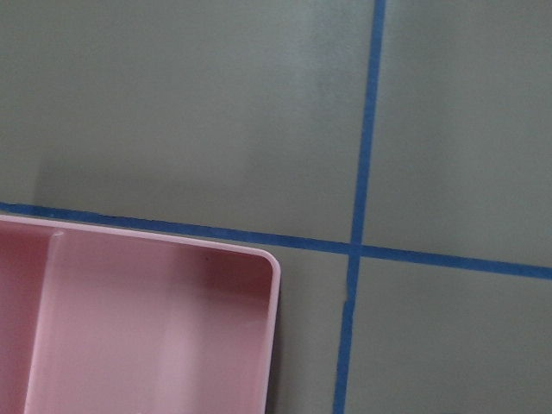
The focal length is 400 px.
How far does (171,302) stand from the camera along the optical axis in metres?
0.367

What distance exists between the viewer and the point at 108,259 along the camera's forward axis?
376 millimetres

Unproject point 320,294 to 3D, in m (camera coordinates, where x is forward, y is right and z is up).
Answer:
(0.355, 0.039, -0.079)

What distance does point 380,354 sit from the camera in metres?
0.345

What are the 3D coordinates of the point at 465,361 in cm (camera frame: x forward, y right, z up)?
(33.7, 15.9, -13.2)

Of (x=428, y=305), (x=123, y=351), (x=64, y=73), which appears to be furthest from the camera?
(x=64, y=73)

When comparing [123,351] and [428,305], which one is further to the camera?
[123,351]

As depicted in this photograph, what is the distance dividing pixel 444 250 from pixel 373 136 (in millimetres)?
118

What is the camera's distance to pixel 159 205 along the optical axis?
37.8cm

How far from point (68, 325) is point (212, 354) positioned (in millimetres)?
140

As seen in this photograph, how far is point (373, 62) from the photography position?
367 millimetres

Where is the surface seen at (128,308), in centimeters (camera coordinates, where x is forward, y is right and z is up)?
(37.0, -13.8, -9.5)

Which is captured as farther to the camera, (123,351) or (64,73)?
(64,73)

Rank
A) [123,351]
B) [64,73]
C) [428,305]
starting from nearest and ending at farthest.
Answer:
[428,305] < [123,351] < [64,73]

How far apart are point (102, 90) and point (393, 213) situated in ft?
0.998

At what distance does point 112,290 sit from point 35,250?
79 millimetres

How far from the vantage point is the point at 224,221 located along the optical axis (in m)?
0.370

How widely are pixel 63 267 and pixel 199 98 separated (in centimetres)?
20.7

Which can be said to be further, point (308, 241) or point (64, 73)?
point (64, 73)

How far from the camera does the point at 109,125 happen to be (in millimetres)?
390

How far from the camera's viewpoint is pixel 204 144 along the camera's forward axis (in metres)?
0.378

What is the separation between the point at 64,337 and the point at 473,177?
40.1cm

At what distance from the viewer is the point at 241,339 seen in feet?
1.173
